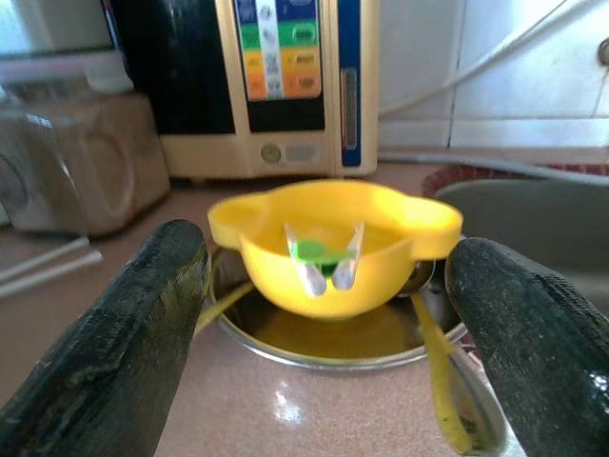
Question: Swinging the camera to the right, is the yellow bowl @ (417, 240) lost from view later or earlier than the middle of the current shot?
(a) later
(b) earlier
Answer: (a)

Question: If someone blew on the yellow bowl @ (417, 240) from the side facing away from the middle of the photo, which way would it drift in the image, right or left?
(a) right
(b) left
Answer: (b)

